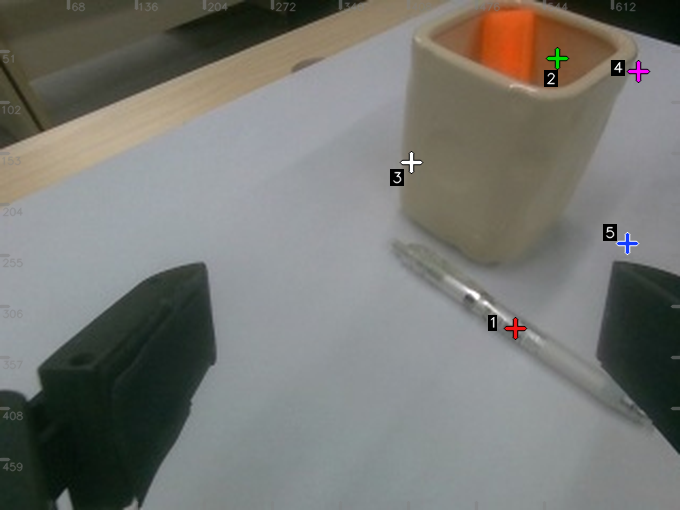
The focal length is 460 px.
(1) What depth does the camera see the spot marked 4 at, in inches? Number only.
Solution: 15.6
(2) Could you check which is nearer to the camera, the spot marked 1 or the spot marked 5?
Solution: spot marked 1
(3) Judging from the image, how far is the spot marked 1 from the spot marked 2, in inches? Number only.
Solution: 5.4
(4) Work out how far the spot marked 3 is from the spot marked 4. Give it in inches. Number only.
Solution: 11.8
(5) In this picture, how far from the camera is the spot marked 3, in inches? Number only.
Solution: 9.4
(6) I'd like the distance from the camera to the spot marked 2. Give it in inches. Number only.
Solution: 8.9
